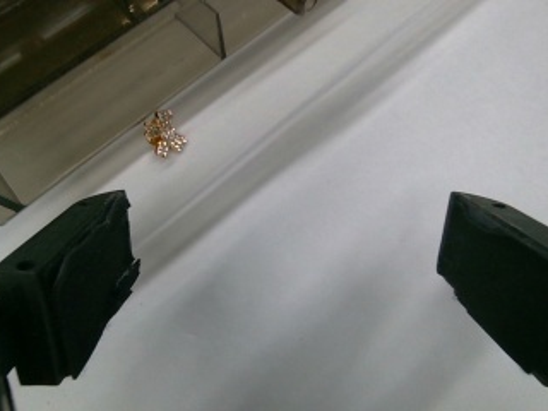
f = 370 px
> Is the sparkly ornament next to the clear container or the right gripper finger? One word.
Container
> I want the one farther from the camera, the point at (228,148) or the point at (302,382).
point at (228,148)
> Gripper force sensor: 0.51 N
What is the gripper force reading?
0.51 N
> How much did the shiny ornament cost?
Can't tell from a photo.
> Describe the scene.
A small, sparkly gold ornament lies on a white surface beside a clear, box-like container. Two black gripper fingers reach in from the left and right edges. The rest of the white surface is mostly empty.
